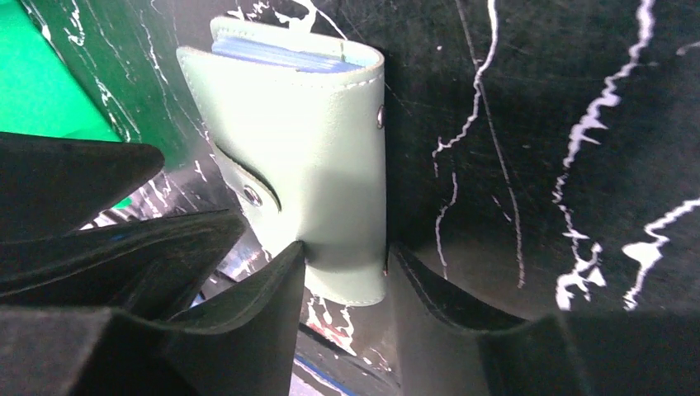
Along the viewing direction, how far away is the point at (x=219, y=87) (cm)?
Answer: Approx. 11.5 cm.
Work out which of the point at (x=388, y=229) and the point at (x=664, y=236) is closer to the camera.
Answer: The point at (x=664, y=236).
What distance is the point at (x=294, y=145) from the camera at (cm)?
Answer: Approx. 11.2 cm.
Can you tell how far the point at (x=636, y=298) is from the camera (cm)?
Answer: Approx. 9.9 cm.
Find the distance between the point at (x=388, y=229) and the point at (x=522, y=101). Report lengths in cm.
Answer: Approx. 7.5 cm.
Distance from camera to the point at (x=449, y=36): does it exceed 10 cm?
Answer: No.
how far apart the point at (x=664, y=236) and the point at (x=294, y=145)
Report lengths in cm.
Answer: Approx. 10.0 cm.
